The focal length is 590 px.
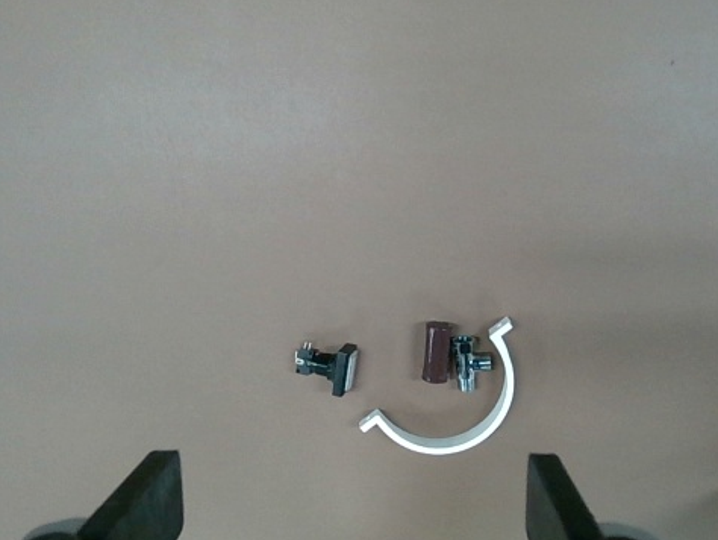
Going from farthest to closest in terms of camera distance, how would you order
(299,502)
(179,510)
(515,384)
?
1. (299,502)
2. (515,384)
3. (179,510)

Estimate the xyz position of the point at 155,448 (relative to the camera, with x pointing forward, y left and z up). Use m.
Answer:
(0.685, 0.232, -0.204)

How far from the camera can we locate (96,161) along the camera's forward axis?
63.3 centimetres

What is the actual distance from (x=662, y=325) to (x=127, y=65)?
621 mm

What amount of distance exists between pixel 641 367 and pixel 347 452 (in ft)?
1.102

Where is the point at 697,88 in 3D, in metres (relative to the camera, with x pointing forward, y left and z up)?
(0.562, -0.338, 0.181)

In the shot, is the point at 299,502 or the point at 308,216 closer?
the point at 308,216

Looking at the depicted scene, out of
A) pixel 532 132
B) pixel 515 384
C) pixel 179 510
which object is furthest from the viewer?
pixel 515 384

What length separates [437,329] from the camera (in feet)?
2.011

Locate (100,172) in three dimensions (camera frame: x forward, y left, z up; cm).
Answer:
(63.4, 27.3, 10.4)

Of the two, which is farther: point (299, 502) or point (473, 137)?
point (299, 502)

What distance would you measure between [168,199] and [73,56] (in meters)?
0.173

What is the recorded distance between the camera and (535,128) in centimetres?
58.4

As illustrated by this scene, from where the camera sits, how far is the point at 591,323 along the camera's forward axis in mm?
613

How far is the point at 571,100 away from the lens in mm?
576

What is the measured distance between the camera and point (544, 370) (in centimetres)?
62.7

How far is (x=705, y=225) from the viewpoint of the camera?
585 mm

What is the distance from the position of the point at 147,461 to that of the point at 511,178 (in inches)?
20.26

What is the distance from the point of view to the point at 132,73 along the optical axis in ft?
2.010

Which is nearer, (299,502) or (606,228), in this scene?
(606,228)

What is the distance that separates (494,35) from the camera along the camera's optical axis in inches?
22.52

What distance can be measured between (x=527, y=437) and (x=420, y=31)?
0.446 m

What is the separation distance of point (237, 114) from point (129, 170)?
13.1cm
